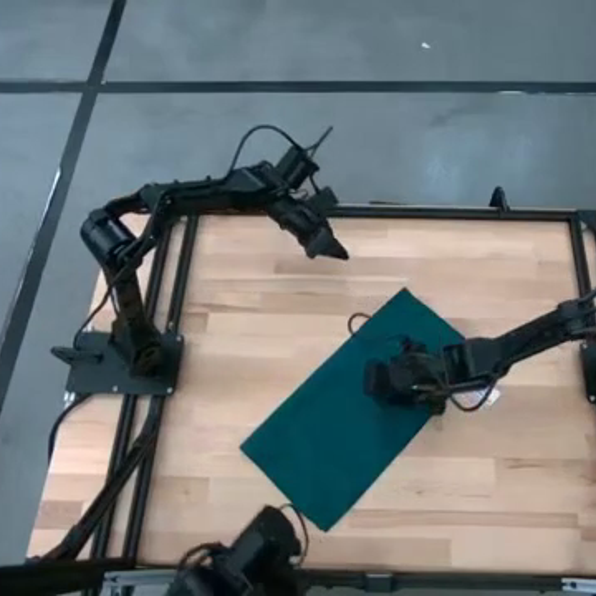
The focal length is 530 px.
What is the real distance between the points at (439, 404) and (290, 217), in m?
0.44
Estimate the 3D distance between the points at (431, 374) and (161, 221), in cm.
46.6
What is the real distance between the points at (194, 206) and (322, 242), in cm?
22.6
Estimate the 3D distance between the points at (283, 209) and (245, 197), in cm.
10.4
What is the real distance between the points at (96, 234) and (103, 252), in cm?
2.8
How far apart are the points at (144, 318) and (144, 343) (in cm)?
5.0
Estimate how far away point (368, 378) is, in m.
0.92
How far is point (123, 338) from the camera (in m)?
0.92
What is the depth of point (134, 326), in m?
0.89
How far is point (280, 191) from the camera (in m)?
0.91
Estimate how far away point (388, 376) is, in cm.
92.9
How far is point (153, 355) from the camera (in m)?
0.95
